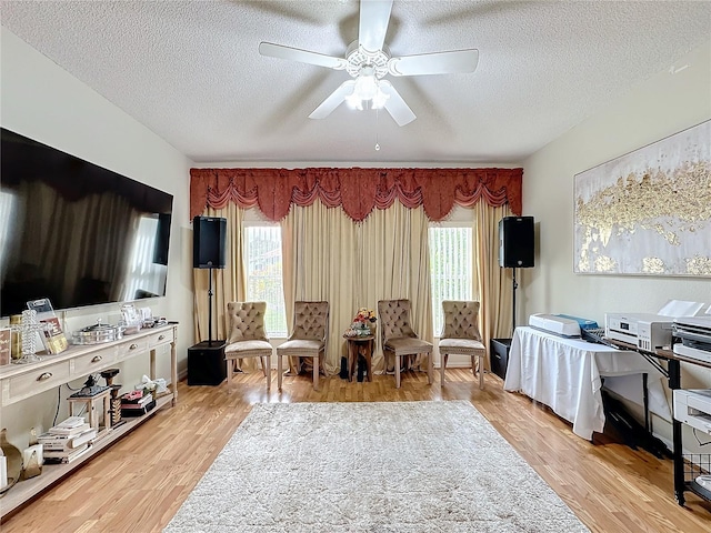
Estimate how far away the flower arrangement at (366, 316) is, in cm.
473.8
